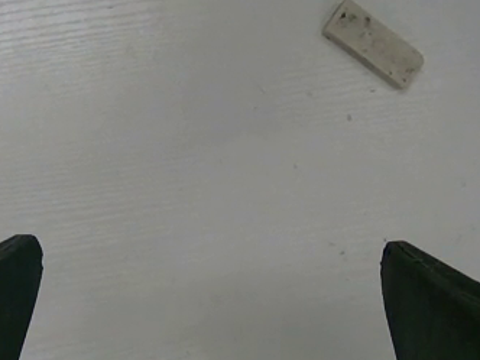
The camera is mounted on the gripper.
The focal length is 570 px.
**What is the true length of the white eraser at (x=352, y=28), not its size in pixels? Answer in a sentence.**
The estimated length of the white eraser at (x=352, y=28) is 54 mm.

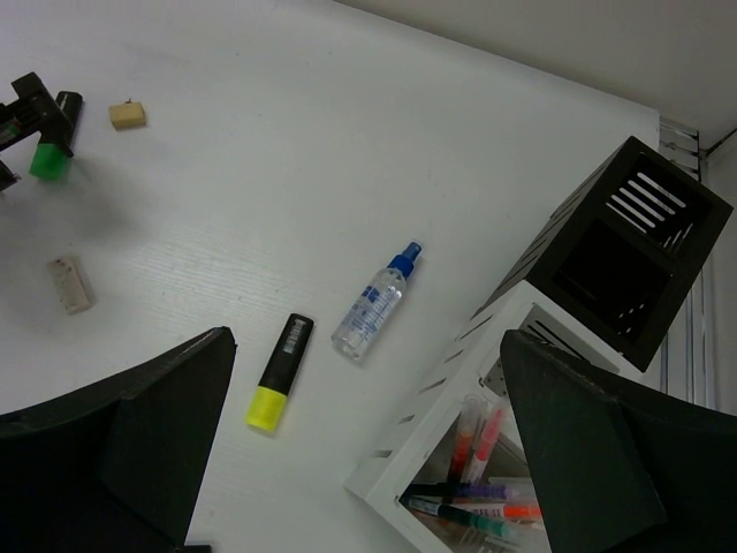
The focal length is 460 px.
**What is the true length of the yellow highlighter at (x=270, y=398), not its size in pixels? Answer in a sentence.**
The estimated length of the yellow highlighter at (x=270, y=398) is 103 mm.

